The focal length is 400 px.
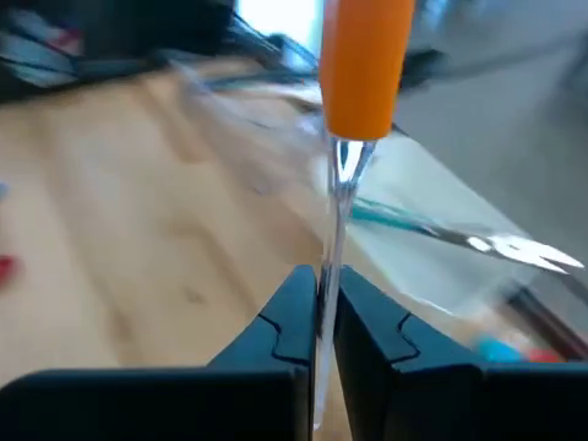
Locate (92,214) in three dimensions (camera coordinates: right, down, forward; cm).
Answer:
(-21.5, -0.6, 42.3)

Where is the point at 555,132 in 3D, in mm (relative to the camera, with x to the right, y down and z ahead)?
(1465, -491, 2226)

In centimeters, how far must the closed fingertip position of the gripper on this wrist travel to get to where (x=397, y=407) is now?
5.0

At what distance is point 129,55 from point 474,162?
1781mm

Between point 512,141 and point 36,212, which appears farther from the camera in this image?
point 512,141

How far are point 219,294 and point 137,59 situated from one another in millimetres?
413

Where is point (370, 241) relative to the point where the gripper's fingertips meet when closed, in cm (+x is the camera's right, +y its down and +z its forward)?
(7.4, 0.6, 33.4)

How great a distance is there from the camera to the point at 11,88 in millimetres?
509

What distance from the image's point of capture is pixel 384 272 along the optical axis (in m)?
0.361

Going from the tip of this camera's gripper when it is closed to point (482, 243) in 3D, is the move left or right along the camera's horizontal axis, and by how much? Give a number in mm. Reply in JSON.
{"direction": "right", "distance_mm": 168}

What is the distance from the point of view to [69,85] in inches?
21.34

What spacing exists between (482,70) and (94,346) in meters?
2.843

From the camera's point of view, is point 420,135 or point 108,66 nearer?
point 108,66

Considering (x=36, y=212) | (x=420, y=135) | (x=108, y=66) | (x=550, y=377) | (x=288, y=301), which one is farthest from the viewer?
(x=420, y=135)

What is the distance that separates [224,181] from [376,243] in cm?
19.2

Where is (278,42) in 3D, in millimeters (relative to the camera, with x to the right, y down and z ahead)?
(-26, -297, 662)

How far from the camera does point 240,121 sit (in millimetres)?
554

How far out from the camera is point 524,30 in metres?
3.054

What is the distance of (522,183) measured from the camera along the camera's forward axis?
1.916m

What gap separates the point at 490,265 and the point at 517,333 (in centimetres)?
7.7

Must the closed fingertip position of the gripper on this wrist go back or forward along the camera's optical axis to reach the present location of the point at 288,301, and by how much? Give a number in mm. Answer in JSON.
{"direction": "back", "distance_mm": 28}

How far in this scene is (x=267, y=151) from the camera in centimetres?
52.3

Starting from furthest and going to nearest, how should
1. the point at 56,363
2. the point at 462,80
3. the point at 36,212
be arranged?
the point at 462,80
the point at 36,212
the point at 56,363

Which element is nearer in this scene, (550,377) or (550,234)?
(550,377)

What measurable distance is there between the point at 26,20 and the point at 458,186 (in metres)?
0.606

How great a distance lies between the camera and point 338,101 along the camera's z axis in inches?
2.92

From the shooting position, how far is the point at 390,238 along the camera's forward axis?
450 mm
